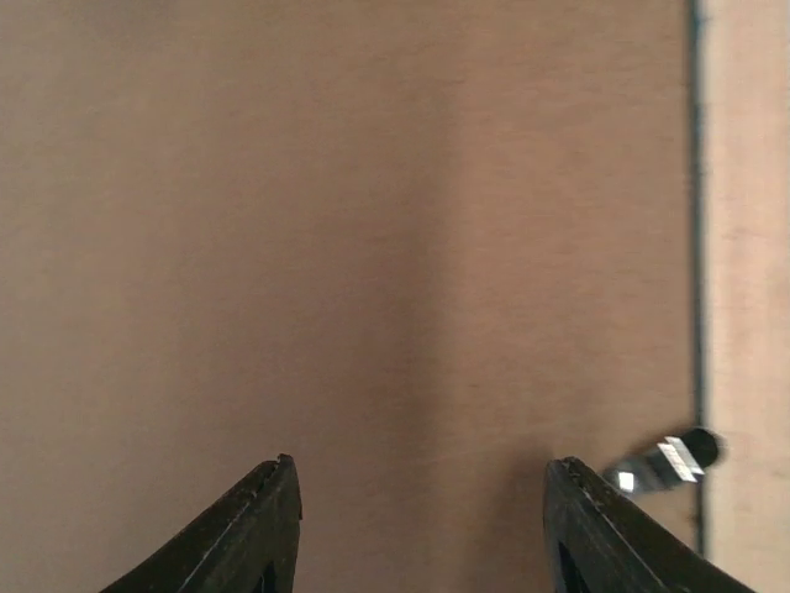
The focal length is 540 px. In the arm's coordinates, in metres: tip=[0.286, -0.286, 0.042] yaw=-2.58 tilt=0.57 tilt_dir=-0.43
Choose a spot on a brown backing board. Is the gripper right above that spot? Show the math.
Brown backing board: pixel (293, 227)
Going straight down, the gripper lands at: (452, 457)
Error right in the picture ≈ -0.039 m
Error up in the picture ≈ 0.052 m
Picture right, in the arm's axes = (cos(yaw), sin(yaw)) = (cos(-2.58), sin(-2.58)) = (-0.846, -0.533)
Picture up, in the arm's axes = (-sin(yaw), cos(yaw)) = (0.533, -0.846)
Move = error right × picture right + error up × picture up = -0.039 × (-0.846, -0.533) + 0.052 × (0.533, -0.846) = (0.061, -0.023) m
Goal = tip + move = (0.286, -0.286) + (0.061, -0.023) = (0.347, -0.309) m
Length of the move = √(0.061² + (-0.023)²) = 0.065 m
Lined up (within 0.02 m)? 0.065 ≥ 0.02, so no
